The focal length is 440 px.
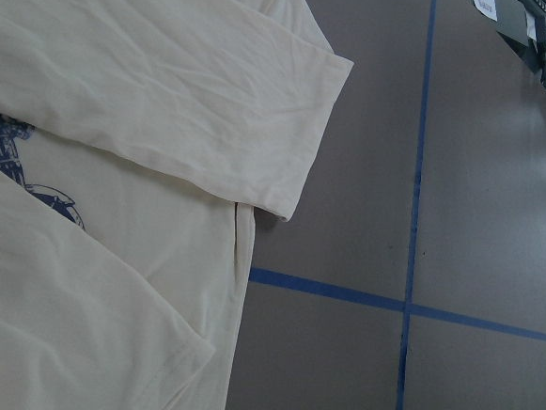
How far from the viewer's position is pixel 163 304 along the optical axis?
0.813 ft

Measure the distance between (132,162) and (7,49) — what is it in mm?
80

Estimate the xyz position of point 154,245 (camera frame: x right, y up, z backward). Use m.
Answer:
(-0.068, -0.023, -0.251)

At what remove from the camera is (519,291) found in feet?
1.914

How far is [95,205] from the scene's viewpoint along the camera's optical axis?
0.233m

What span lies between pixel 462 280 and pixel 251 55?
1.130 ft

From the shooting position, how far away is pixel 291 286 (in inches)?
12.71

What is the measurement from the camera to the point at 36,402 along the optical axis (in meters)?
0.203

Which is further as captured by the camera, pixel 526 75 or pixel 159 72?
pixel 526 75

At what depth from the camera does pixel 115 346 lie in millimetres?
230

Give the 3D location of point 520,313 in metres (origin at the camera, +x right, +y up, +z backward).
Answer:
(0.327, -0.144, -0.580)

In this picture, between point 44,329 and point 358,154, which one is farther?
point 358,154

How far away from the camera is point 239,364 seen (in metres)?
0.287

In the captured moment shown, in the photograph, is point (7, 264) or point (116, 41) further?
point (116, 41)

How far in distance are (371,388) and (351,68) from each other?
0.272m

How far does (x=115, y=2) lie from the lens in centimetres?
24.8

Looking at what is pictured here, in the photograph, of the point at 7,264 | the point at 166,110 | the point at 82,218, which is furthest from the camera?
the point at 166,110

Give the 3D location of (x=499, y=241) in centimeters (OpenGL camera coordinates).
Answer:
(28.8, -4.6, -55.6)

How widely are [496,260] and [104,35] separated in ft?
1.672

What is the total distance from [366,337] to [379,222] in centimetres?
10.1

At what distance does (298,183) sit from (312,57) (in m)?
0.106

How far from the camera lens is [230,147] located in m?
0.288

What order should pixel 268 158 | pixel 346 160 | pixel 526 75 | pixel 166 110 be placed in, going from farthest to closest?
pixel 526 75, pixel 346 160, pixel 268 158, pixel 166 110
